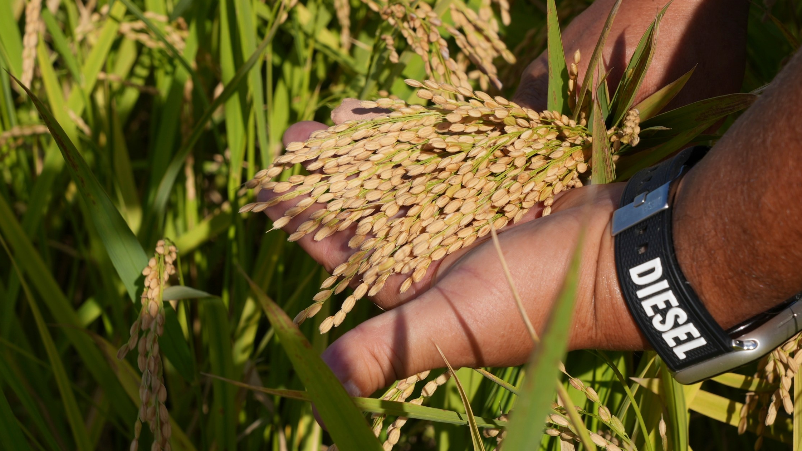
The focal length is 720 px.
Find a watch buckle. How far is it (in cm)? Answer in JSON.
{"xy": [640, 208], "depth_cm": 28.6}
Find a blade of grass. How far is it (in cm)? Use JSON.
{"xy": [381, 405], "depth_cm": 26.6}
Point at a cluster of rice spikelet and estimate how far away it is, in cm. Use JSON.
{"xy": [422, 181], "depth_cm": 30.1}
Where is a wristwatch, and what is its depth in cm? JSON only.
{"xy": [673, 290], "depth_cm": 27.5}
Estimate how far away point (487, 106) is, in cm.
31.2
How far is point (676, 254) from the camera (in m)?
0.279
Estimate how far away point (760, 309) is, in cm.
27.1
